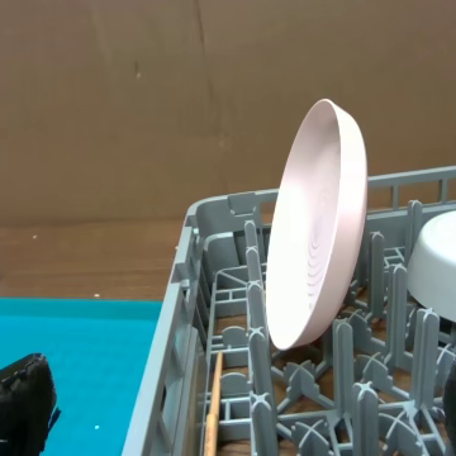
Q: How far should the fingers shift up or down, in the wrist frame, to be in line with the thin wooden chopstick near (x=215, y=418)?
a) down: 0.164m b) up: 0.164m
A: a
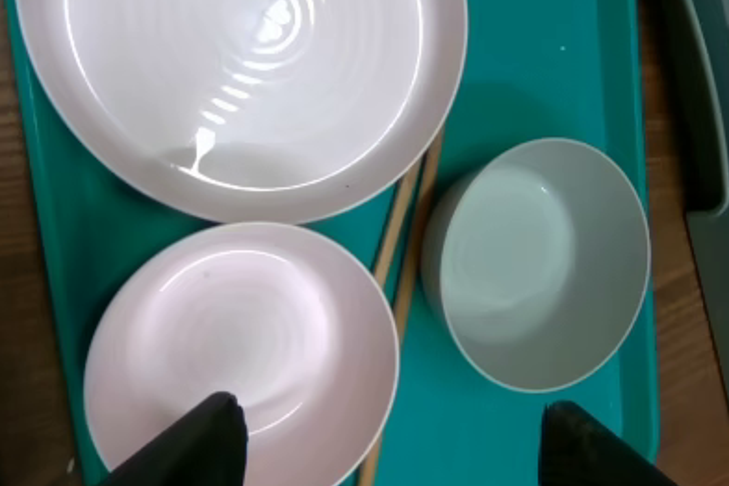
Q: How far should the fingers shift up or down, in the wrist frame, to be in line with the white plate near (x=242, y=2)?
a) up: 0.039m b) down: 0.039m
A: a
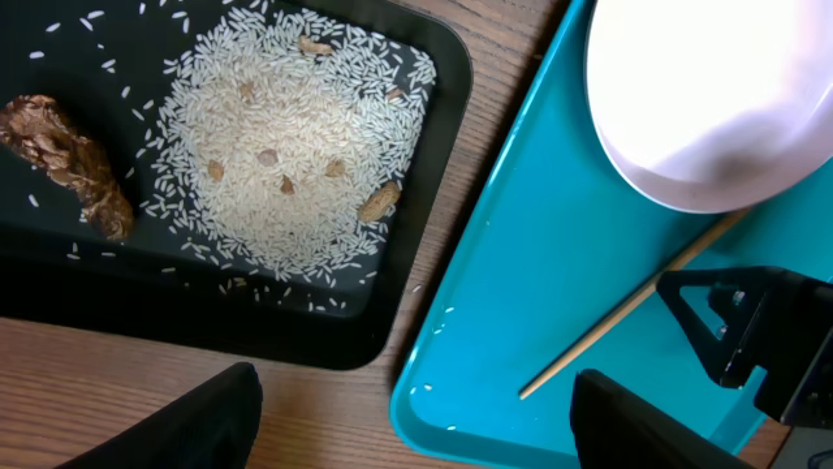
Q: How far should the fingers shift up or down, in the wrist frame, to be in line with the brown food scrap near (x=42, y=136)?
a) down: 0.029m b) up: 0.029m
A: b
